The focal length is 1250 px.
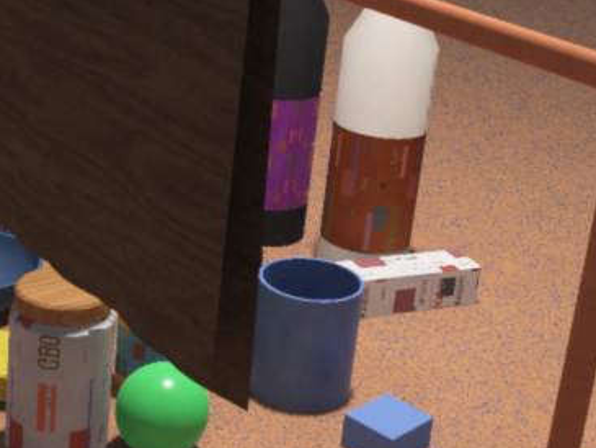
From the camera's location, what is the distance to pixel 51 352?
2.684ft

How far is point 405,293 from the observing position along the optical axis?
3.767 ft

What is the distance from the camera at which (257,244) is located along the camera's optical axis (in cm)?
47.2

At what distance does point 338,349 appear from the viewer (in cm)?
96.0

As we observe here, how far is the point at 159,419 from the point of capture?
0.85 m

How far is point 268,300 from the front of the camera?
0.95 m

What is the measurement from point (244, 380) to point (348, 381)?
0.50 m

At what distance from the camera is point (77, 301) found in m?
0.82

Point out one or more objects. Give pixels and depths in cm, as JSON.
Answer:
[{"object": "jar", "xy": [57, 373], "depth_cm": 82.4}, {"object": "block", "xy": [387, 432], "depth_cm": 90.4}, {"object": "mug", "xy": [306, 334], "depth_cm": 94.6}]

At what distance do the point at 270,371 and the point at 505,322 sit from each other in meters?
0.29

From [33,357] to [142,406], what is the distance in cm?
8.3

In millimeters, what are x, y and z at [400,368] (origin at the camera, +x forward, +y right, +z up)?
(1054, 86, -121)

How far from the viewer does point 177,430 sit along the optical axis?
85.5 cm

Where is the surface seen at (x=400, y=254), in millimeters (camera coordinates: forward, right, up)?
(1190, 98, -29)
